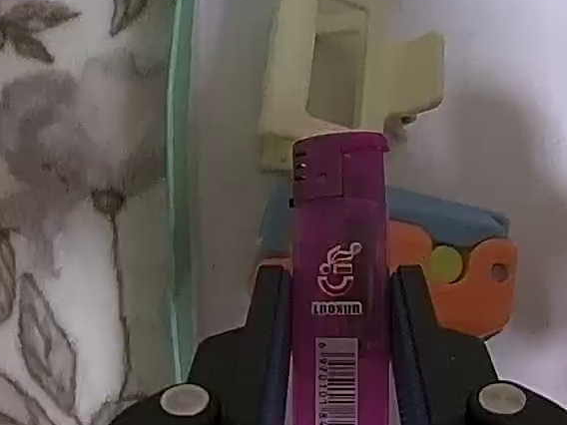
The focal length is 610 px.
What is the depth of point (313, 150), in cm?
12.8
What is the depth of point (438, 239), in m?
0.162
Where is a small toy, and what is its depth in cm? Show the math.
Position in the image: (337, 70)
Edges: (265, 66), (443, 86)
Apparent span = √((443 − 265)² + (86 − 66)²) = 179 px
True span ≈ 4.8 cm
Distance from the camera = focal length × true span / apparent span = 610 × 4.8 / 179 = 16.4 cm
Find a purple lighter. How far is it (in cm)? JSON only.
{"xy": [337, 174], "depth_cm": 12.5}
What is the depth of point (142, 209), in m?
0.172
